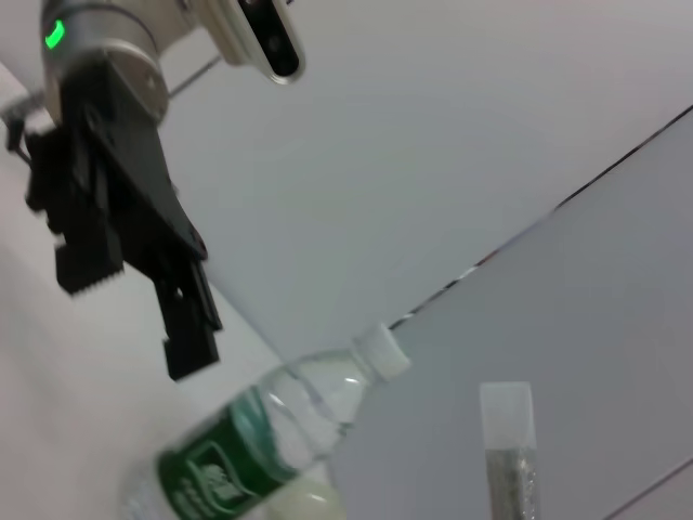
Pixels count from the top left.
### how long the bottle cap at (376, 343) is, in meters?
It's 0.030 meters long.

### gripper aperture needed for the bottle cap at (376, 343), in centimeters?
1.9 centimeters

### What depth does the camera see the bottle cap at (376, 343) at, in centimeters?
It's about 36.7 centimeters away.

